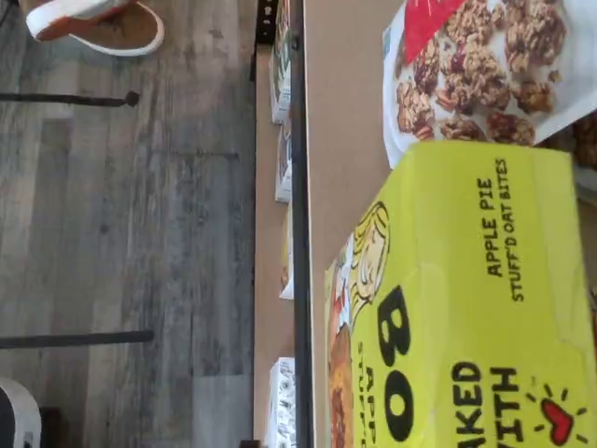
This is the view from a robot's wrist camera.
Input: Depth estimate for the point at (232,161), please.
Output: 112.1cm
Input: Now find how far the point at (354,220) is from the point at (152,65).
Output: 97.9cm
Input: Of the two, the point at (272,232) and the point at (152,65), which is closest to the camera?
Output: The point at (272,232)
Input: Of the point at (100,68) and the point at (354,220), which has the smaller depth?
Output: The point at (354,220)
